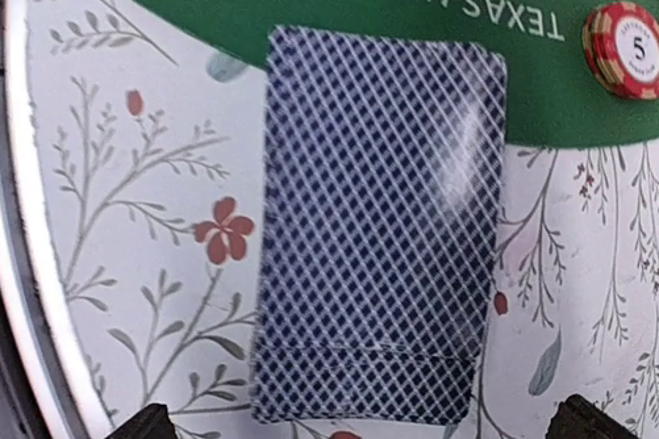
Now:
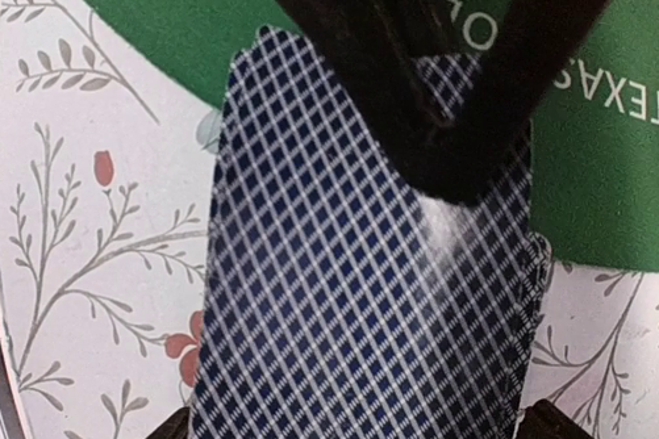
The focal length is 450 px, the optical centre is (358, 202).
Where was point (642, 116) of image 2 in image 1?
[540, 32]
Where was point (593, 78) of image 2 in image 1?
[497, 7]
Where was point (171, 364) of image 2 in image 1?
[200, 248]
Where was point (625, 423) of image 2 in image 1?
[566, 275]
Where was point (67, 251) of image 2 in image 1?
[108, 171]
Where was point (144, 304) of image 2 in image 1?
[174, 202]
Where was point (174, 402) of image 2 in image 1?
[203, 282]
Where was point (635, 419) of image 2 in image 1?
[575, 272]
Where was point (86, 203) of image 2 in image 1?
[121, 131]
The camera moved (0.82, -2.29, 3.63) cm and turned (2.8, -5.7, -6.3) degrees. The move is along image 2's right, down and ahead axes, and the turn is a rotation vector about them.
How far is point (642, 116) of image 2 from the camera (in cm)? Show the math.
Match in image 1: (540, 32)
Lens distortion: too large to triangulate
Depth by eye ~ 10.7 cm
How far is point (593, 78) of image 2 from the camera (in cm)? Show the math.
Match in image 1: (497, 7)
Lens distortion: too large to triangulate
Depth by eye ~ 10.6 cm
